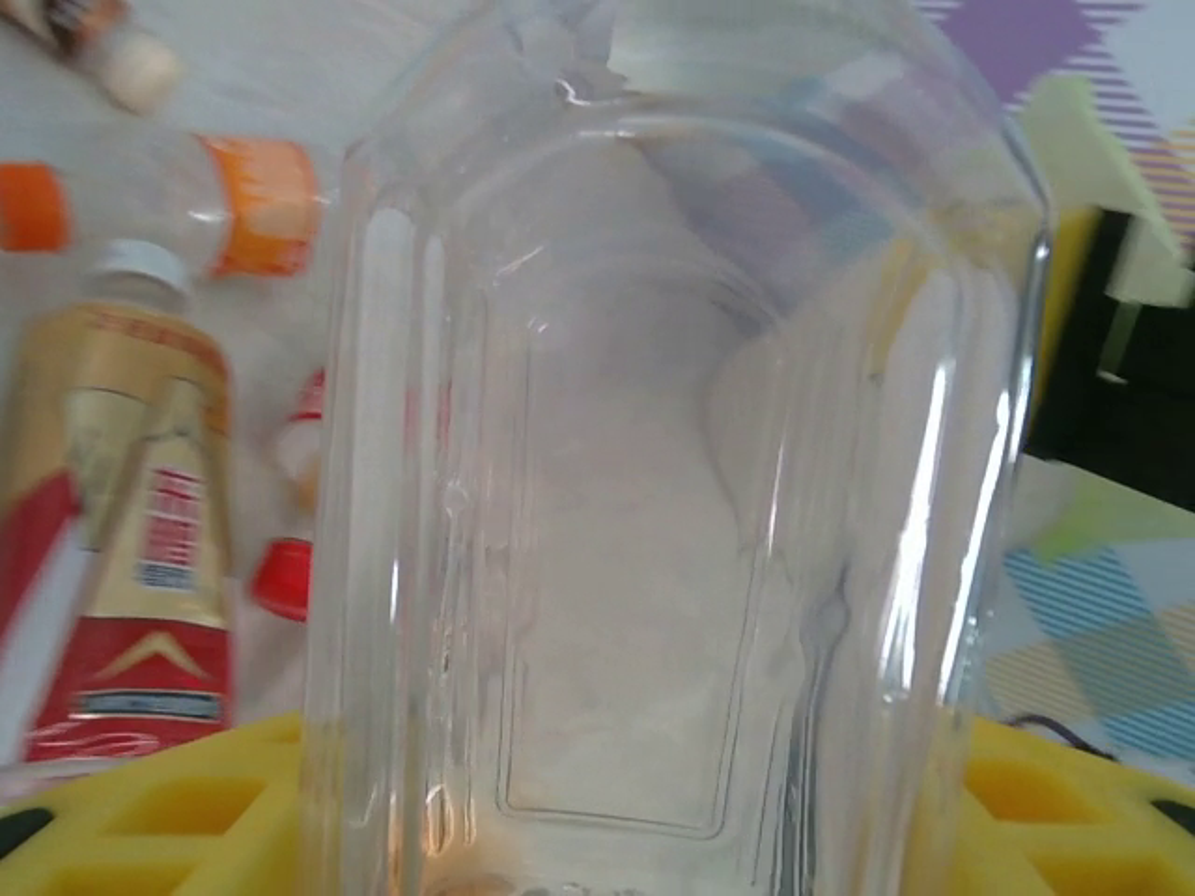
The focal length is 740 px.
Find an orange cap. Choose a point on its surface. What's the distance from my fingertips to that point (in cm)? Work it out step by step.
Where the fingertips would meet: pixel (593, 727), depth: about 9.3 cm
Orange cap: pixel (30, 187), depth: about 24.8 cm
Ahead = object depth - fingertip depth = 24.8 - 9.3 = 15.5 cm
Right of the fingertips: about -19.1 cm
Down from the fingertips: about -12.5 cm
Total distance = sqrt(ahead^2 + right^2 + down^2) = sqrt(15.5^2 + (-19.1)^2 + (-12.5)^2) = 27.6 cm
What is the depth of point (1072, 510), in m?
0.42
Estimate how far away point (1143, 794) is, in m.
0.07
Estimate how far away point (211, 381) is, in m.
0.25
